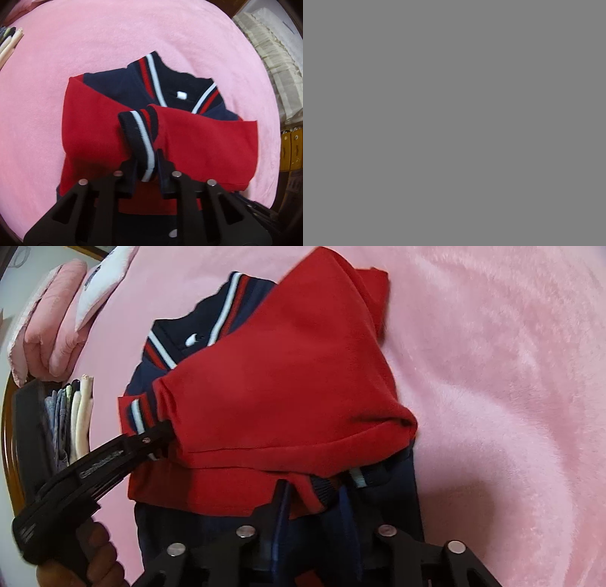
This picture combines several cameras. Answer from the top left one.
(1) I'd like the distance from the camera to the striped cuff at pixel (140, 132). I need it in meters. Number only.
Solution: 0.111
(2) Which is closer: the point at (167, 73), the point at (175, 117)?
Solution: point at (175, 117)
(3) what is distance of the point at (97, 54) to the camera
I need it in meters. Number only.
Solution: 0.189
